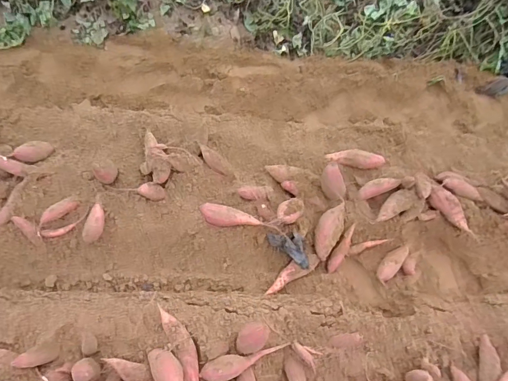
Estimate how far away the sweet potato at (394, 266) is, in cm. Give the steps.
Endpoints: (407, 244), (379, 280)
Real size ≈ 17.0 cm
Size in the image = √((407 − 379)² + (280 − 244)²) = 46 px
Focal length ≈ 390 px
Distance from the camera = focal length × real size / size in the image = 390 × 17.0 / 46 = 144.1 cm
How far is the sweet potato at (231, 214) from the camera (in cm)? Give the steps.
Endpoints: (201, 213), (262, 222)
Real size ≈ 23.0 cm
Size in the image = √((262 − 201)² + (222 − 213)²) = 62 px
Distance from the camera = focal length × real size / size in the image = 390 × 23.0 / 62 = 144.7 cm
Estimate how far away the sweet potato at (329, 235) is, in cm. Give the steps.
Endpoints: (343, 201), (319, 260)
Real size ≈ 23.5 cm
Size in the image = √((343 − 319)² + (260 − 201)²) = 64 px
Distance from the camera = focal length × real size / size in the image = 390 × 23.5 / 64 = 143.2 cm
